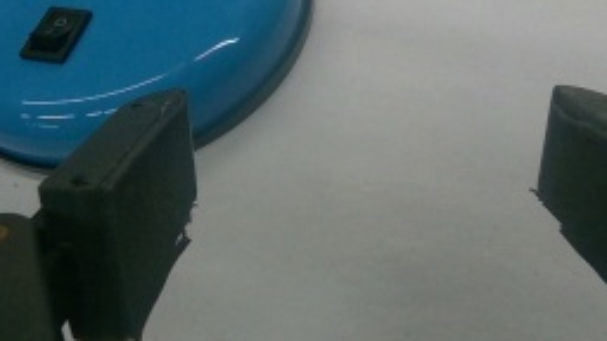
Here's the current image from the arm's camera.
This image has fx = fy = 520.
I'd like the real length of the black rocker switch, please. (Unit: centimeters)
1.9 cm
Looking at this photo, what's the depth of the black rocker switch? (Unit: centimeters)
15.7 cm
